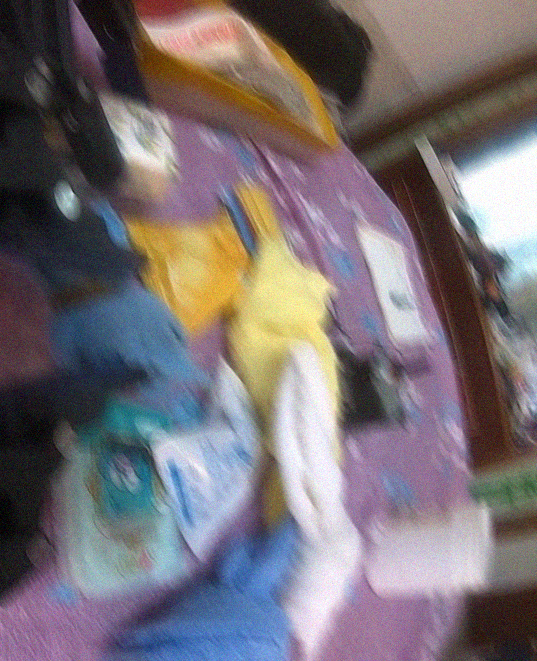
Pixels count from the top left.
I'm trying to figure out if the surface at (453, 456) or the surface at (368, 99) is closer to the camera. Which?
surface at (453, 456)
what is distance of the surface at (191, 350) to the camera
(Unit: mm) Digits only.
205
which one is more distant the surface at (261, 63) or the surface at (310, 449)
surface at (261, 63)
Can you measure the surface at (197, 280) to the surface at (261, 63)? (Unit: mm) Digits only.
275
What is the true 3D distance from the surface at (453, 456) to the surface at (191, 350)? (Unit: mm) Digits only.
572
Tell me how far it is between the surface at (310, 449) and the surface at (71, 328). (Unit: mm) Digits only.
119
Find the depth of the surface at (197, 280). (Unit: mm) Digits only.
192
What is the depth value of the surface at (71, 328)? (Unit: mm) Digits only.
104
